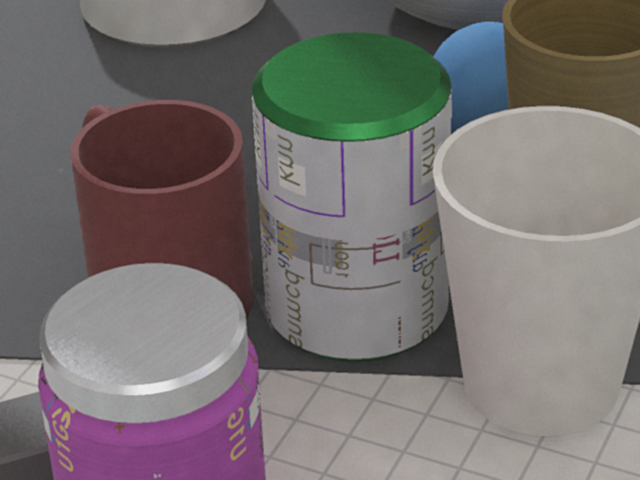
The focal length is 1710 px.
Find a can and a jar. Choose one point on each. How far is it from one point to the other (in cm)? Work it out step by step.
Can: pixel (352, 193), depth ≈ 62.0 cm
Jar: pixel (150, 379), depth ≈ 51.2 cm
Offset across the image ≈ 8.5 cm
Depth offset = 62.0 − 51.2 = 10.8 cm
Total distance = √(offset across the image² + depth offset²) = √(8.5² + 10.8²) = 13.7 cm
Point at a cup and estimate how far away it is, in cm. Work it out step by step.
Location: (542, 289)
Edge pixels: (536, 107), (536, 435)
Size in the image = 435 − 107 = 328 px
Real size ≈ 12.1 cm
Distance from the camera = focal length × real size / size in the image = 1710 × 12.1 / 328 = 63.1 cm
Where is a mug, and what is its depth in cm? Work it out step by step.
Location: (169, 215)
Edge pixels: (79, 218), (246, 206)
Size in the image = √((246 − 79)² + (218 − 206)²) = 167 px
Real size ≈ 6.4 cm
Distance from the camera = focal length × real size / size in the image = 1710 × 6.4 / 167 = 65.5 cm
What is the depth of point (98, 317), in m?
0.537
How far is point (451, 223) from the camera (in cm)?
59.1
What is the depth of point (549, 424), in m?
0.630
